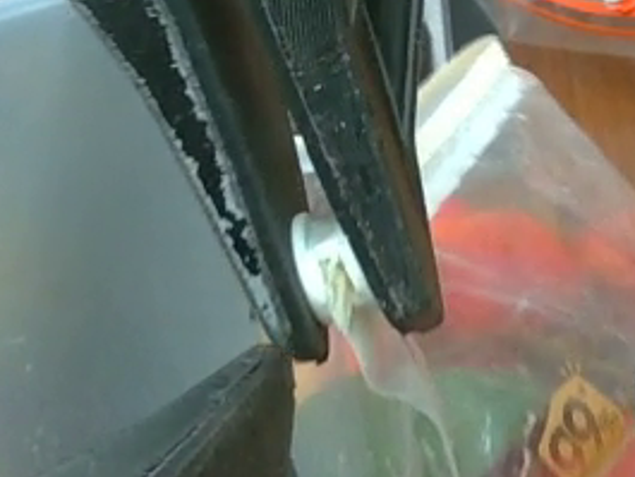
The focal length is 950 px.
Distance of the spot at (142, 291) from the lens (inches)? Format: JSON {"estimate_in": 23.6}
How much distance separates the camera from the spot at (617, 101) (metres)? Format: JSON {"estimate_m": 0.547}
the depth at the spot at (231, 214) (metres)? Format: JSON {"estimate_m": 0.118}
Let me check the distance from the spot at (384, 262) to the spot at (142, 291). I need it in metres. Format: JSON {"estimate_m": 0.496}
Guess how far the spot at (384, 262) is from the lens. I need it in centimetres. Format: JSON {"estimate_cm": 11.7}
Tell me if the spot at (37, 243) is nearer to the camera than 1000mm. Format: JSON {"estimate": true}
